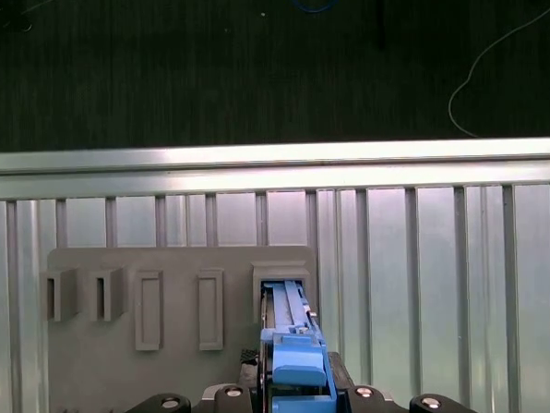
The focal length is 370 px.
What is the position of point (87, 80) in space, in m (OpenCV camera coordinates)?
(-0.563, -0.376, 1.077)

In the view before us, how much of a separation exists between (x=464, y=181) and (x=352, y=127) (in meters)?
0.836

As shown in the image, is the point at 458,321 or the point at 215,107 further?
the point at 215,107

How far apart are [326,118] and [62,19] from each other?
84.6cm

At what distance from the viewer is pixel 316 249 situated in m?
0.292

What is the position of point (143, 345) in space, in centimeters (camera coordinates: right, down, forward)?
(-9.8, 10.3, 26.9)

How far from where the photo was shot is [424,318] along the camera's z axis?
29.3cm

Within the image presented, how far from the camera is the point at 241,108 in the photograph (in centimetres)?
108.8

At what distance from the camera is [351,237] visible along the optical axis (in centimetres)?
29.2

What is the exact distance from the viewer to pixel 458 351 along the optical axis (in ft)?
0.964

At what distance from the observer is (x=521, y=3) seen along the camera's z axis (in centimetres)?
113.7

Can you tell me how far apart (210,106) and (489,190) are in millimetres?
915

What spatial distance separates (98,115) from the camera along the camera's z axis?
1077 mm

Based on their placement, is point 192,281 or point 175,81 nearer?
point 192,281

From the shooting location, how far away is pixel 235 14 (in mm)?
1093

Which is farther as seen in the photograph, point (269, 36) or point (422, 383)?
point (269, 36)

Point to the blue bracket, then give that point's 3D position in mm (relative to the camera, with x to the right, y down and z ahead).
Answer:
[296, 364], at (7, 51, 118)

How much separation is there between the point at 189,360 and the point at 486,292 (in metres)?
0.242
